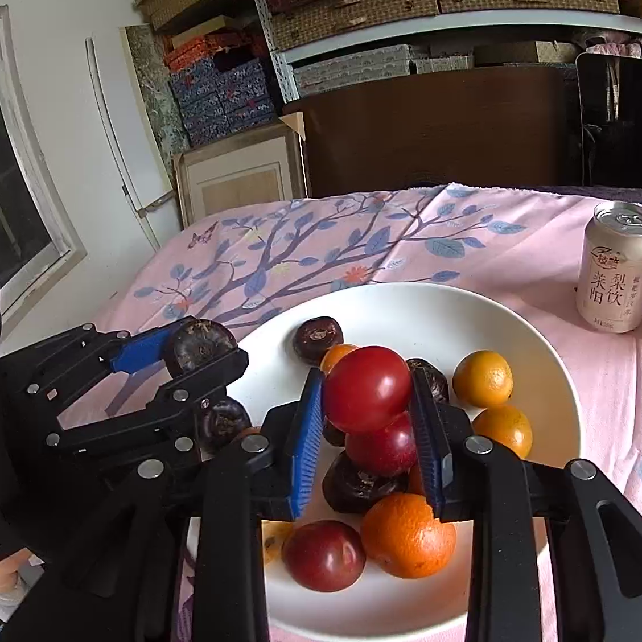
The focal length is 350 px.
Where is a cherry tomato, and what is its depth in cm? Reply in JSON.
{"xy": [367, 389], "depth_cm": 10.8}
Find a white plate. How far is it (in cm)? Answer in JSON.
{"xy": [440, 324], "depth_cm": 26.5}
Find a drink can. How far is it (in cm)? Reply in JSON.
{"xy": [620, 258], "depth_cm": 19.3}
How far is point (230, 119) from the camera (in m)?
1.233
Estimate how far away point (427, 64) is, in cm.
89.3
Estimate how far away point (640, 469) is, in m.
0.141
